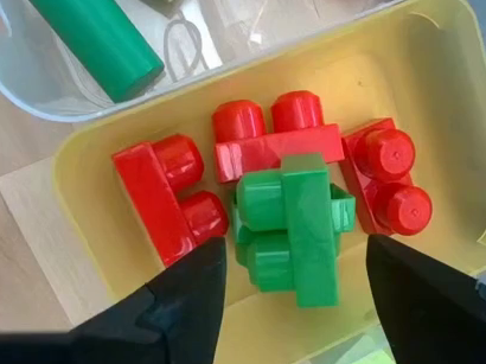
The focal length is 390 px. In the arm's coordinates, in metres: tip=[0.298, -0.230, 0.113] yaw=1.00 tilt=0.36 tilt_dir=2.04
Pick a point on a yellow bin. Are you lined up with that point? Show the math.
Yellow bin: pixel (436, 123)
Where the gripper would land: (258, 230)
Offset right in the picture ≈ 0.105 m
Offset up in the picture ≈ 0.051 m
Picture right, in the arm's axes = (cos(yaw), sin(yaw)) = (cos(1.00), sin(1.00)) = (0.540, 0.841)
Picture up, in the arm's axes = (-sin(yaw), cos(yaw)) = (-0.841, 0.540)
Move = offset right · picture right + offset up · picture up = 0.105 · (0.540, 0.841) + 0.051 · (-0.841, 0.540) = (0.014, 0.116) m
New position = tip + move = (0.298, -0.230) + (0.014, 0.116) = (0.312, -0.114) m
Distance to move = √(0.014² + 0.116²) = 0.117 m
Lined up (within 0.02 m)? 0.117 ≥ 0.02, so no
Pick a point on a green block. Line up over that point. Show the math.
Green block: pixel (300, 231)
Where the gripper would land: (258, 230)
Offset right in the picture ≈ 0.017 m
Offset up in the picture ≈ 0.000 m
Picture right, in the arm's axes = (cos(yaw), sin(yaw)) = (cos(1.00), sin(1.00)) = (0.540, 0.841)
Picture up, in the arm's axes = (-sin(yaw), cos(yaw)) = (-0.841, 0.540)
Move = offset right · picture right + offset up · picture up = 0.017 · (0.540, 0.841) + 0.000 · (-0.841, 0.540) = (0.009, 0.014) m
New position = tip + move = (0.298, -0.230) + (0.009, 0.014) = (0.307, -0.216) m
Distance to move = √(0.009² + 0.014²) = 0.017 m
Lined up to begin with (within 0.02 m)? 0.017 < 0.02, so yes
